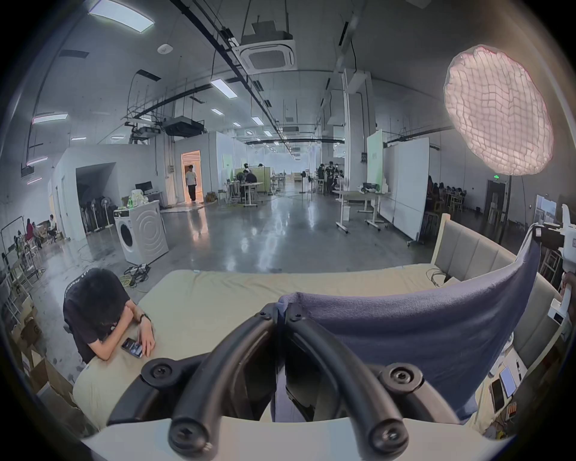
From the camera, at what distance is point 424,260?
1.94 meters

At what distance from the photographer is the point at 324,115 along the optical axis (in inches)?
233.66

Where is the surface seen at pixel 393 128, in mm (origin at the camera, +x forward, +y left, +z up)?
(4897, -3991, 3926)

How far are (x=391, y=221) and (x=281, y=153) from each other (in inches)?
203.50

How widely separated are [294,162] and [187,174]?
4511 mm

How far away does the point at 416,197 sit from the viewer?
2388 millimetres

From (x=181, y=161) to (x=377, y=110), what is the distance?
8101 millimetres

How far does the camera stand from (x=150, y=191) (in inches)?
215.20

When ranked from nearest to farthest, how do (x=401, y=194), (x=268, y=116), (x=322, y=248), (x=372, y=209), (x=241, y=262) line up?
(x=241, y=262), (x=322, y=248), (x=401, y=194), (x=372, y=209), (x=268, y=116)

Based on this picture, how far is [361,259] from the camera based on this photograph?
6.977 ft

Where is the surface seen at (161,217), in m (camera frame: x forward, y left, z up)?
(2.140, 1.937, 0.208)

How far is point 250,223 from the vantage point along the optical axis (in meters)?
3.79

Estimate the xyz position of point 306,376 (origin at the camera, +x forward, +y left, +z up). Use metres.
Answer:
(0.066, -0.009, -0.074)

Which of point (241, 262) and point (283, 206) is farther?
point (283, 206)

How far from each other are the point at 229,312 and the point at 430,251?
3013 mm

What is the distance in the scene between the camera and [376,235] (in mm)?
2907

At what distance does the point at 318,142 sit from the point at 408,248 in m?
5.68

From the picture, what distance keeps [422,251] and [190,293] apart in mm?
3054

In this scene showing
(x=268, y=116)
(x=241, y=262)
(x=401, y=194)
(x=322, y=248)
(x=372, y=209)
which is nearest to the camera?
(x=241, y=262)

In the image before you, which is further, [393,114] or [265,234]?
[393,114]

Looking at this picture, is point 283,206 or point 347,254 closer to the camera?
point 347,254

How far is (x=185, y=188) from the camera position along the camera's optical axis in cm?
640.1

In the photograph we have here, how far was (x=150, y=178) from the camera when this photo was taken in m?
5.35
